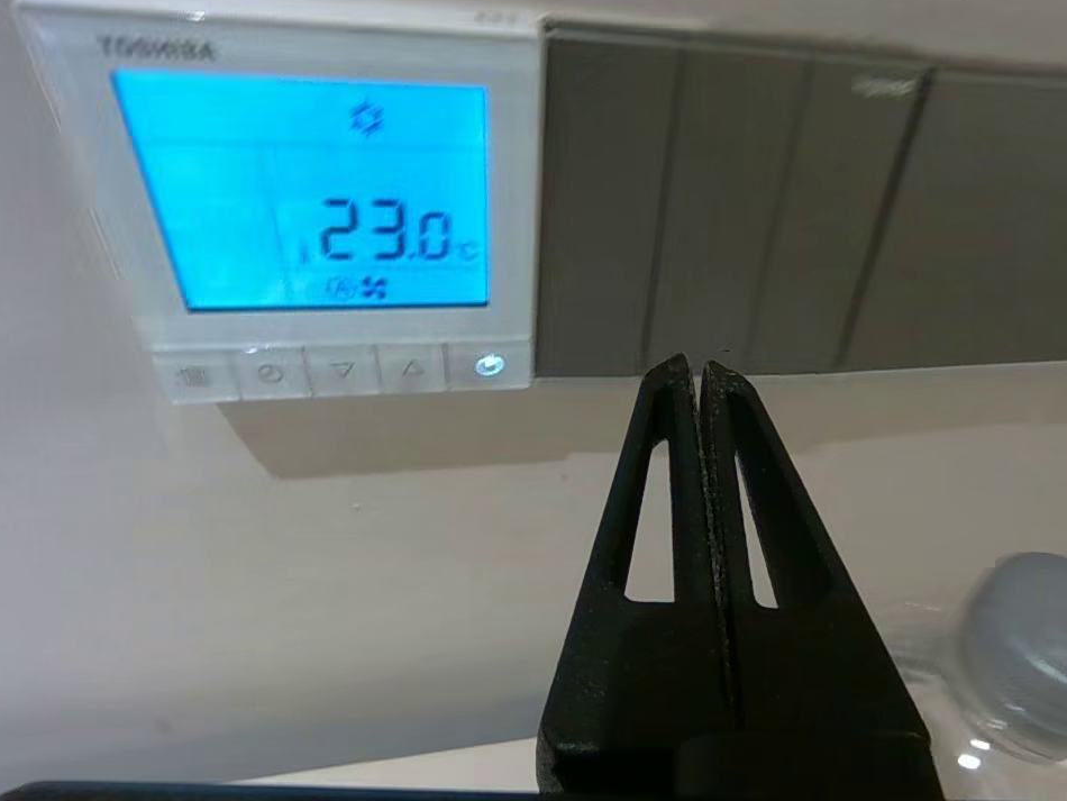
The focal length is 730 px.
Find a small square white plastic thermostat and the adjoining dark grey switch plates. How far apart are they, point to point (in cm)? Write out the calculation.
Small square white plastic thermostat: pixel (274, 200), depth ~ 14.8 cm
Adjoining dark grey switch plates: pixel (905, 218), depth ~ 18.3 cm
Difference in the image plane ~ 14.1 cm
Depth difference = 18.3 - 14.8 = 3.5 cm
Straight-line distance = sqrt(difference in the image plane**2 + depth difference**2) = sqrt(14.1**2 + 3.5**2) = 14.5 cm
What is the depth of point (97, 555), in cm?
22.0
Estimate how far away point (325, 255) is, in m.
0.16
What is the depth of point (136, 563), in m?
0.23
